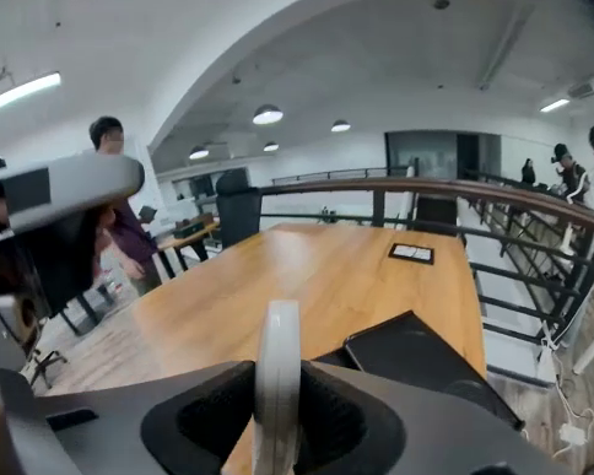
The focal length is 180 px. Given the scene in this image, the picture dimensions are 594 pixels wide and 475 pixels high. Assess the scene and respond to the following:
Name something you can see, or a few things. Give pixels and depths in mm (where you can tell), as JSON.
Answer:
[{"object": "dark box", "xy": [419, 351], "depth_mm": 240}, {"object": "remote", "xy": [276, 377]}, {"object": "table", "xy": [296, 279]}]

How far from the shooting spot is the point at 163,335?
14.94 inches

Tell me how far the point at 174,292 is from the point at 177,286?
1.57 inches

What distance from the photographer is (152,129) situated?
2327 millimetres

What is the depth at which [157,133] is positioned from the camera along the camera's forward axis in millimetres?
2305

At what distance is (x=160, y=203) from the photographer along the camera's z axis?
2.907m

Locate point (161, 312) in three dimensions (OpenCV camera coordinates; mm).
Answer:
(-433, 229, 468)

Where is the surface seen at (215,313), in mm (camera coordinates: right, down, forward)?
(-227, 209, 457)

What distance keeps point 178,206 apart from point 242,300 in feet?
5.904

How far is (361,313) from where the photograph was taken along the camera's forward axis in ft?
1.418

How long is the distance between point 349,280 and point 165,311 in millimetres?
605

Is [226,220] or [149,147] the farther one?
[149,147]

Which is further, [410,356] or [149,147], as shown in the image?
[149,147]

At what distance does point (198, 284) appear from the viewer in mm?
609

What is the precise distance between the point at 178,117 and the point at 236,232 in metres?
2.023

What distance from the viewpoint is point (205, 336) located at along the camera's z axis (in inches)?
14.82

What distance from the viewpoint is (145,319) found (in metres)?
0.438

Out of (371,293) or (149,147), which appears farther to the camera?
(149,147)
